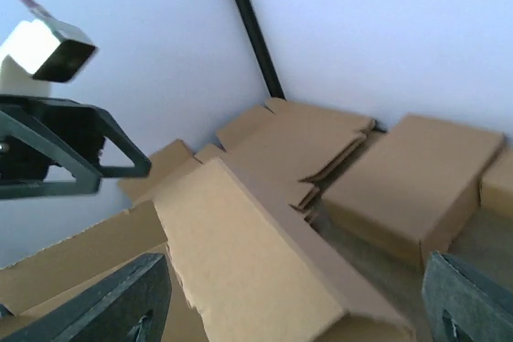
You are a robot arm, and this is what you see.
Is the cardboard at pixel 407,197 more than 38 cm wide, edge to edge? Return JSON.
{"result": false}
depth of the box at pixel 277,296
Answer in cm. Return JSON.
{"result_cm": 17.4}
